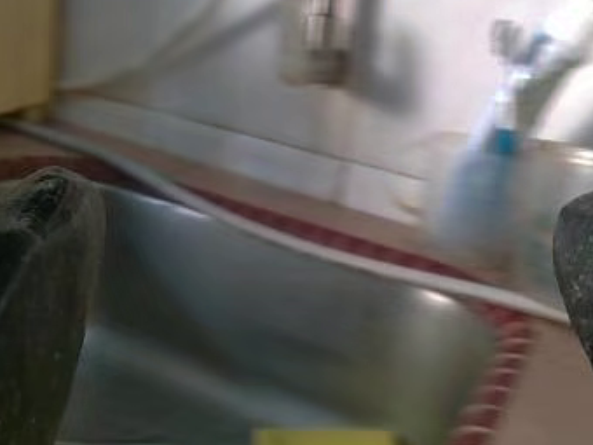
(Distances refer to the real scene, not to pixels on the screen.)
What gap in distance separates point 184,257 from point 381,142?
0.597 feet

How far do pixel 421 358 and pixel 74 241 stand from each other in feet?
1.348

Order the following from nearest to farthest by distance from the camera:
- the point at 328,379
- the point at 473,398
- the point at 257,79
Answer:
1. the point at 473,398
2. the point at 328,379
3. the point at 257,79

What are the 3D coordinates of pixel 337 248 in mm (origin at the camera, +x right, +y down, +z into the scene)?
(29, 17, 493)

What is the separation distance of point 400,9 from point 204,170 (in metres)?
0.218

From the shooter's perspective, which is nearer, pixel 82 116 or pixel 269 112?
pixel 269 112

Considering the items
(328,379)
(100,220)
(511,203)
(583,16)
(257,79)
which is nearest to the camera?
(100,220)

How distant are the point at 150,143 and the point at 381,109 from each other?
23.3 cm

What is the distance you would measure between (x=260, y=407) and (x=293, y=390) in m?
0.029

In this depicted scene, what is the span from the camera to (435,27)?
20.60 inches

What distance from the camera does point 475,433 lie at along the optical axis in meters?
0.304

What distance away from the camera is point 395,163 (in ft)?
1.842

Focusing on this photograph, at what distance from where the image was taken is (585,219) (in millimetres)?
97

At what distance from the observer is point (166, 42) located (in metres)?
0.630

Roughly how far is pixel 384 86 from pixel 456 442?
12.63 inches

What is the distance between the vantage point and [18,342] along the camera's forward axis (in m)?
0.069

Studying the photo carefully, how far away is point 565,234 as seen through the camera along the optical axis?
0.337ft

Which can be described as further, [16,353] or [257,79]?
[257,79]

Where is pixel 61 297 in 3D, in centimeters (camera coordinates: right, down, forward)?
(-2.7, 0.9, 8.2)

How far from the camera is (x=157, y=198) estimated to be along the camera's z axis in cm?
56.0

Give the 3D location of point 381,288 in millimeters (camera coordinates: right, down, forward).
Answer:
(57, 44, 481)

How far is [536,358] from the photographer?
0.374m
